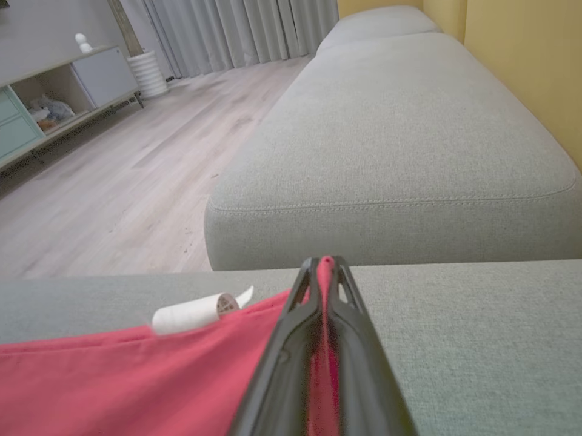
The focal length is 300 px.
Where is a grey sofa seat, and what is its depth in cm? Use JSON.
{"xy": [400, 167], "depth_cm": 40.5}
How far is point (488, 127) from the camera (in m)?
0.443
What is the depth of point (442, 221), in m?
0.375
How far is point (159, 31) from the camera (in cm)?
308.8
